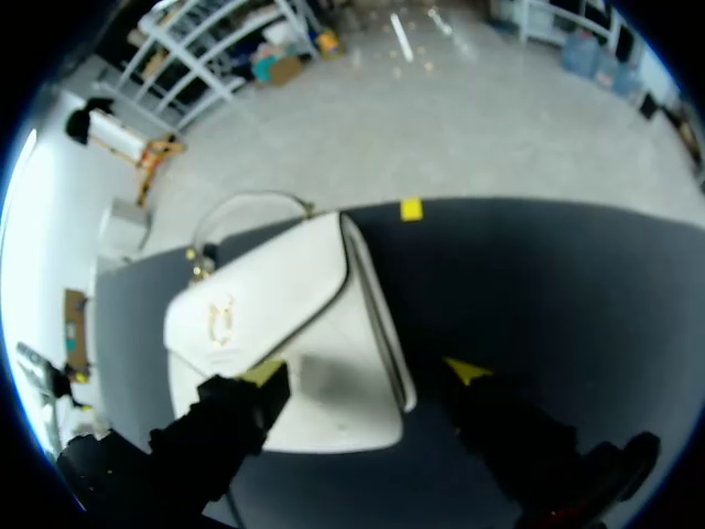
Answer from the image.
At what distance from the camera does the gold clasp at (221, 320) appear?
13.0 cm.
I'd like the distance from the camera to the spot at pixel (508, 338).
13.1 cm.
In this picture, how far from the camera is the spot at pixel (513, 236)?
14.2 cm.
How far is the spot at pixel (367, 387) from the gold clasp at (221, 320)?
10.1 cm.
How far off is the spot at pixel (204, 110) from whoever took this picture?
199.0 cm.
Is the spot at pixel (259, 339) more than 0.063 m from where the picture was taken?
Yes.
